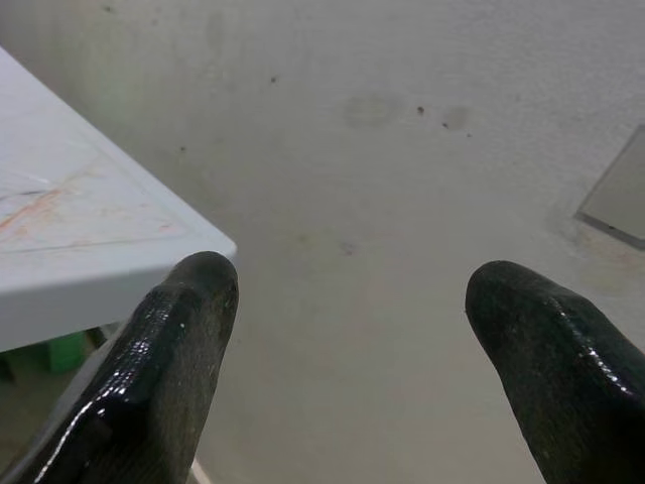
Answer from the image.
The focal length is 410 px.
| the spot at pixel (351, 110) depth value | 49 centimeters. |
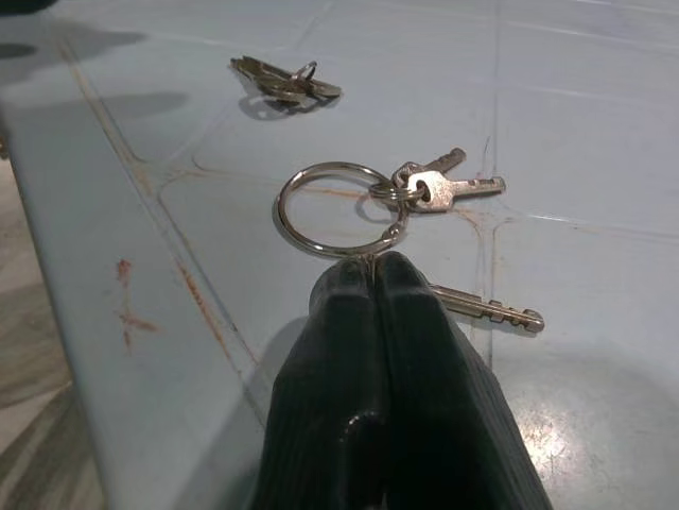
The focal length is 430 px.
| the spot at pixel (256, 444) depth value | 9 centimeters. |
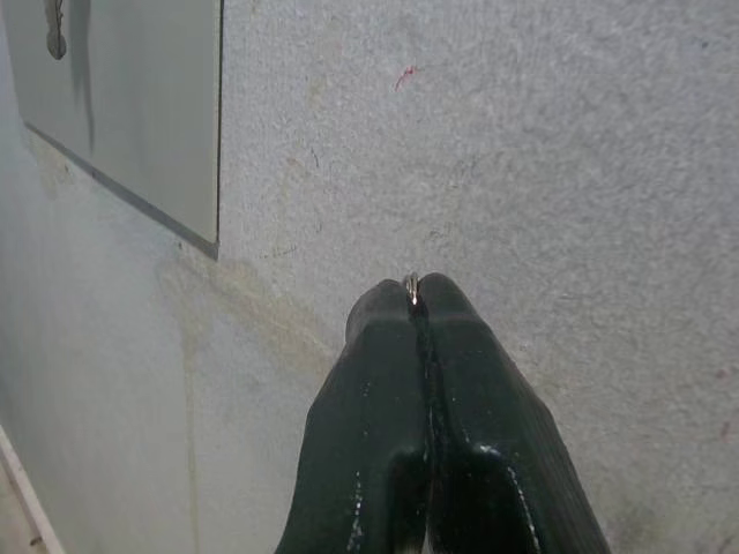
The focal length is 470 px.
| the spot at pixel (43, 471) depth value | 76 centimeters. |
